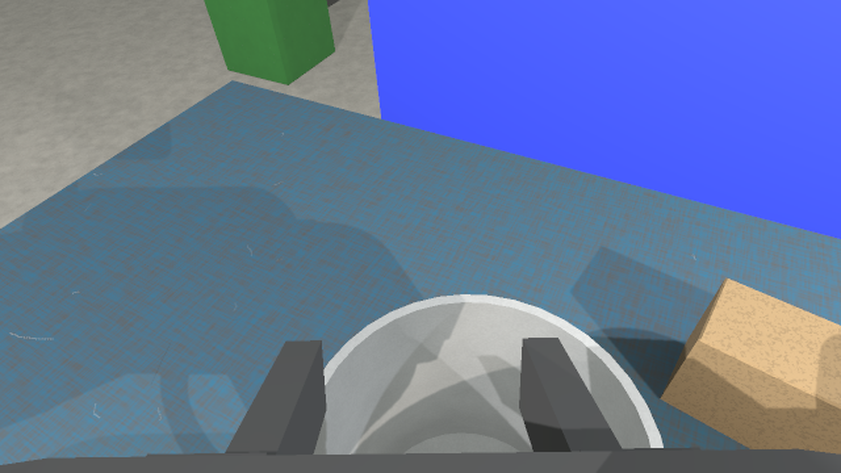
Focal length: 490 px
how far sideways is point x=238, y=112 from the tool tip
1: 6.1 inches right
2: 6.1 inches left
2: 6.1 inches left

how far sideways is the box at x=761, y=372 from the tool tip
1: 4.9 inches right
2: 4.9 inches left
1: 4.9 inches right

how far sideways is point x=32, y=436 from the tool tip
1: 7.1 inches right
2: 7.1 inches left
2: 7.1 inches left

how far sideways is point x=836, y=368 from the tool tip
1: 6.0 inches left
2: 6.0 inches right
2: 6.0 inches right

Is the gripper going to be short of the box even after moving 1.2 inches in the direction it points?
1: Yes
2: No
1: Yes

